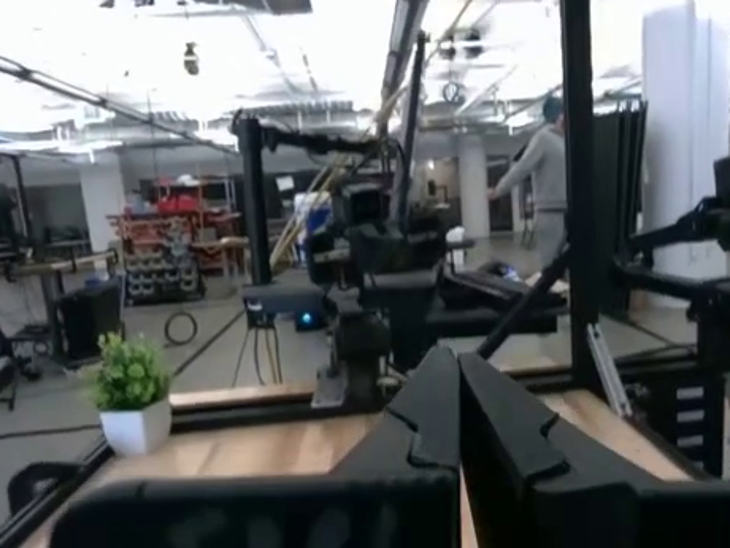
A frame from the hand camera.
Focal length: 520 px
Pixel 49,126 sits 520.4 cm from the camera.
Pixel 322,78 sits 499.4 cm from the camera.
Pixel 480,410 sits 8.0 cm from the camera.
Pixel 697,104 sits 370.3 cm from the camera.
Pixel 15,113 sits 513.9 cm from the camera.
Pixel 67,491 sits 73.9 cm from the camera.
